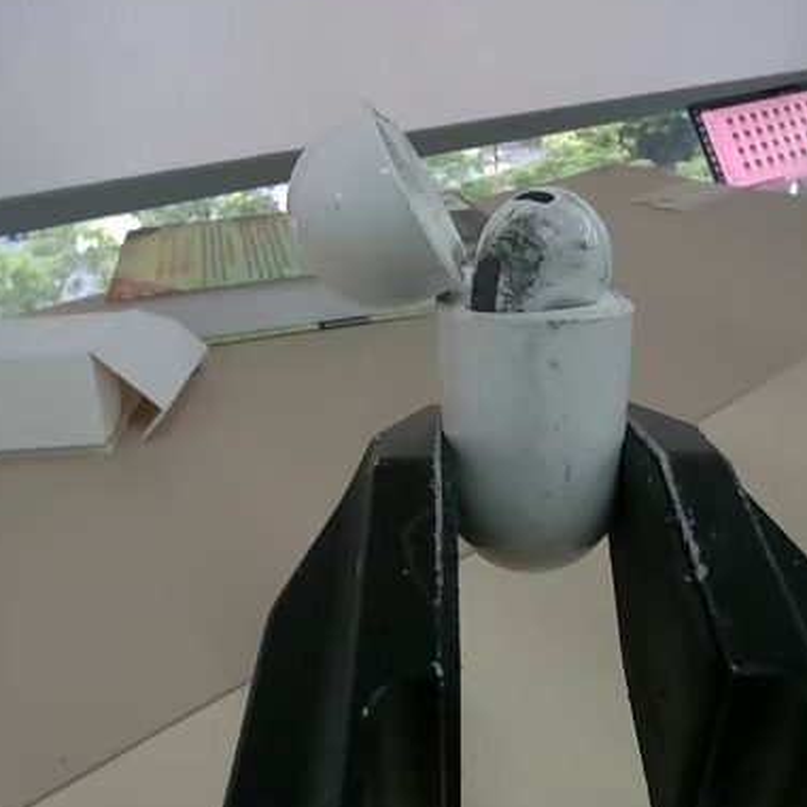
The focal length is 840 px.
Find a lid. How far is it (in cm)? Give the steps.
Pixel: (379, 236)
Edge pixels: (324, 137), (416, 302)
Span in the image = sqrt((416 - 324)^2 + (302 - 137)^2) = 189 px
Real span: about 1.7 cm
Distance = focal length * real span / span in the image = 840 * 1.7 / 189 = 7.6 cm
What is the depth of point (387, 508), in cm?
7.0
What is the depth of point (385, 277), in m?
0.080
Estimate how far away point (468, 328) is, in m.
0.076
